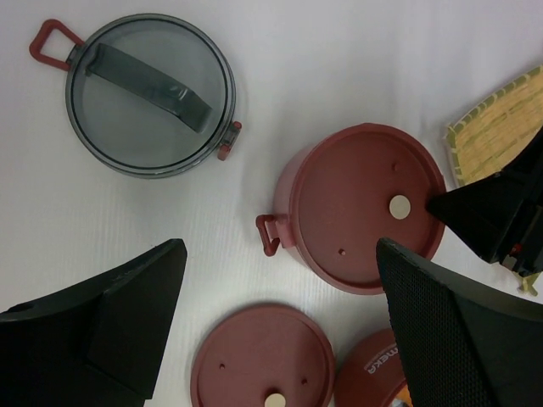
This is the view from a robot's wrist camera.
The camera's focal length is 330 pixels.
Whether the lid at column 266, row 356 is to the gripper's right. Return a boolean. False
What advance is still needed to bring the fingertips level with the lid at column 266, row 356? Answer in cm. 1.6cm.
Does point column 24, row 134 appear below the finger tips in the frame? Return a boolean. False.
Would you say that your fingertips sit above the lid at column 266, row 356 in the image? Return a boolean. True.
